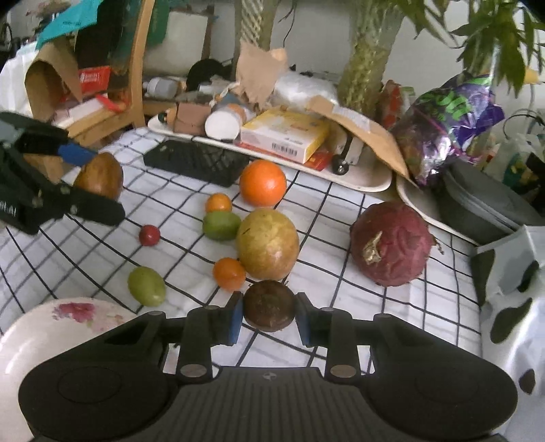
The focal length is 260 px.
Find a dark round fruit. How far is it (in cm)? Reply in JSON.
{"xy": [268, 308], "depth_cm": 12.9}
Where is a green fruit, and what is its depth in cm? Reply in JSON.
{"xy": [146, 286], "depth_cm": 17.8}
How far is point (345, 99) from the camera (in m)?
0.39
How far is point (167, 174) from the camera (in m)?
0.32
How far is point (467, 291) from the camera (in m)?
0.23
